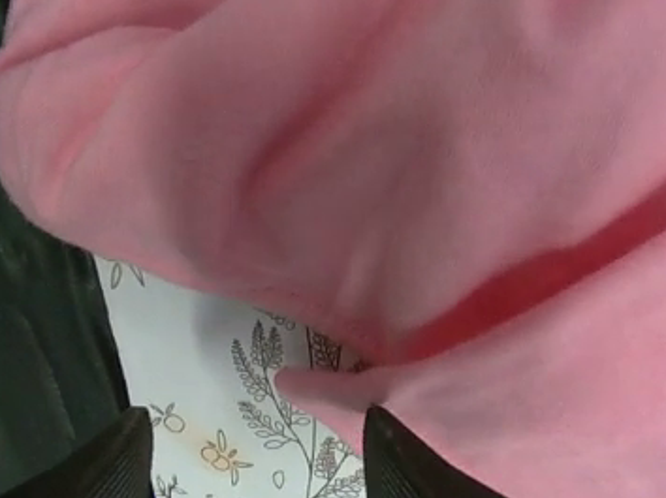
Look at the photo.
Right now, the pink cloth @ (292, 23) is 3.0 in from the gripper tips.
